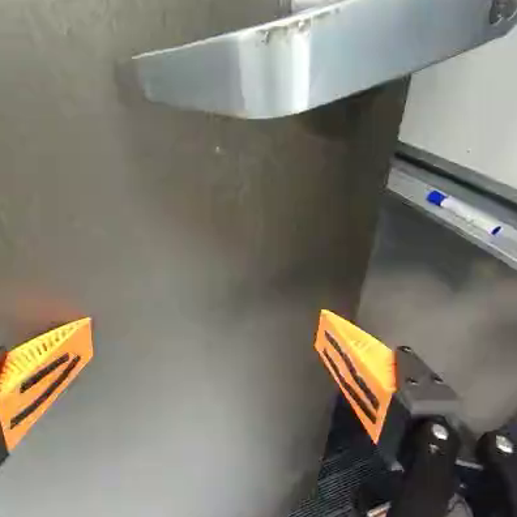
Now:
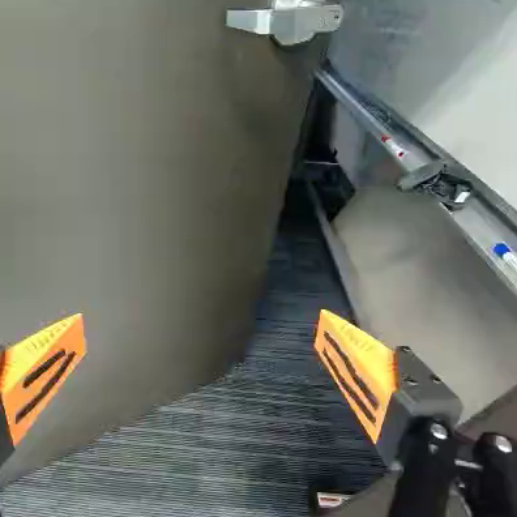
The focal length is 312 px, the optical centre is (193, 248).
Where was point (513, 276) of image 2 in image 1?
[462, 223]
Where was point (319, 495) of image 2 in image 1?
[370, 513]
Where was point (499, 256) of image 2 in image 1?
[437, 205]
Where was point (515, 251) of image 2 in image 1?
[448, 194]
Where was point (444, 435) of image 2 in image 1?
on the gripper
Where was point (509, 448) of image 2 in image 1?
on the gripper
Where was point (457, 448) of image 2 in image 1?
on the gripper
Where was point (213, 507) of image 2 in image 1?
out of view
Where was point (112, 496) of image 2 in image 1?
out of view
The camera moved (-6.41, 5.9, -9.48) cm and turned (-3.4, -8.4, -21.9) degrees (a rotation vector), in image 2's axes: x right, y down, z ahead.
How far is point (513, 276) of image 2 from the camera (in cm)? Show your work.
Match in image 1: (462, 223)
Lens distortion: too large to triangulate
Estimated depth: about 53.1 cm
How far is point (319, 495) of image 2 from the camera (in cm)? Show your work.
Match in image 1: (370, 513)
Lens distortion: small
Corrected for the turn = (370, 513) rotated by (3.4, 8.4, 21.9) degrees = (308, 555)
Shift in y = 555 - 495 = 60 px
Pixels from centre = 555 - 248 = 307 px
Depth = (focal length * move down - pixels from centre * move ahead) / shift = (312 * 5.9 - 307 * (-9.48)) / 60 = (1840.8 - (-2910.36)) / 60 = 4751.16 / 60 = 79.2 cm
